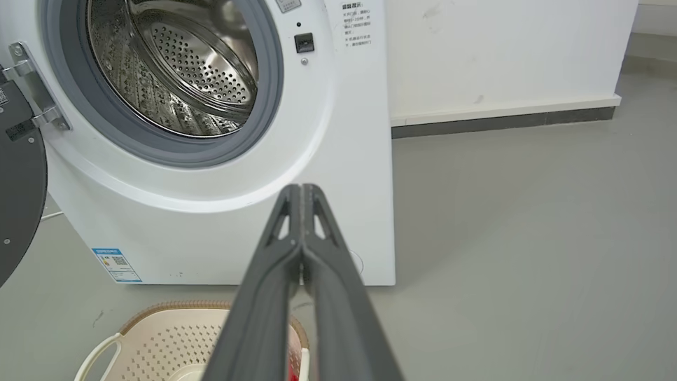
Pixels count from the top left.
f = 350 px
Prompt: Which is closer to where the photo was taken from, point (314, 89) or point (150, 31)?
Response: point (314, 89)

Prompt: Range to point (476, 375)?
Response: 57.5 cm

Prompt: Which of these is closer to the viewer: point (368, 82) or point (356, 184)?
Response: point (368, 82)

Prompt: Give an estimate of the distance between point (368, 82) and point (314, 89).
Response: 7.3 cm

